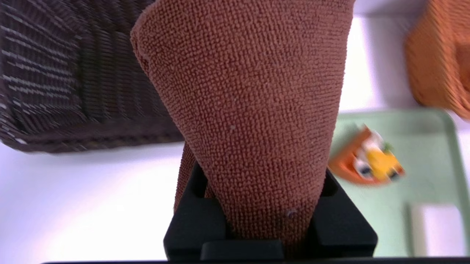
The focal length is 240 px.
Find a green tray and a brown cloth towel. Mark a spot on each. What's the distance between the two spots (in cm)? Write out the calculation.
Green tray: pixel (418, 130), depth ≈ 37.6 cm
Brown cloth towel: pixel (242, 59), depth ≈ 6.0 cm
Offset across the image ≈ 29.4 cm
Depth offset = 37.6 - 6.0 = 31.6 cm
Distance = √(offset across the image² + depth offset²) = √(29.4² + 31.6²) = 43.2 cm
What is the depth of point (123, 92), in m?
0.318
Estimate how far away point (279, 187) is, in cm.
6.6
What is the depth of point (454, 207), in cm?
33.5
